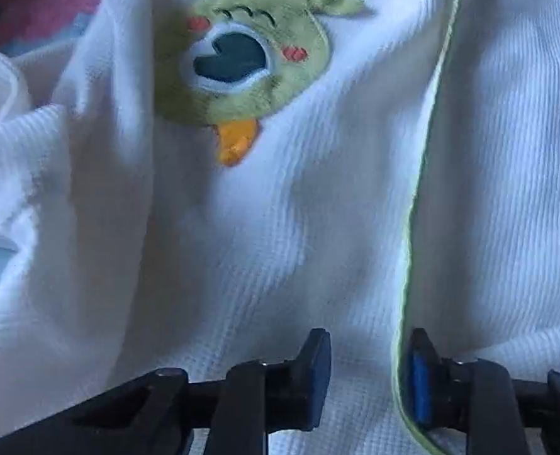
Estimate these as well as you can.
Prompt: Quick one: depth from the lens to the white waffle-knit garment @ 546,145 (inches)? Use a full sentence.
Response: The white waffle-knit garment @ 546,145 has a depth from the camera of 8.2 inches.

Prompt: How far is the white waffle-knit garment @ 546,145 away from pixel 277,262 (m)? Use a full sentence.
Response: The distance separating the white waffle-knit garment @ 546,145 and pixel 277,262 is roughly 0.149 metres.

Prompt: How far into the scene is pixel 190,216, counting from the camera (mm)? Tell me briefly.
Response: The z-distance from the camera to pixel 190,216 is 186 millimetres.

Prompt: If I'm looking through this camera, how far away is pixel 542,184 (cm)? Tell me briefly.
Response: The distance from the camera to pixel 542,184 is 19.8 centimetres.

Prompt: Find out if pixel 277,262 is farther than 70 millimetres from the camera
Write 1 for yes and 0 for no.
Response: 1

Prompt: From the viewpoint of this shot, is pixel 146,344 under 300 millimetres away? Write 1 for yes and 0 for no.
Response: 1

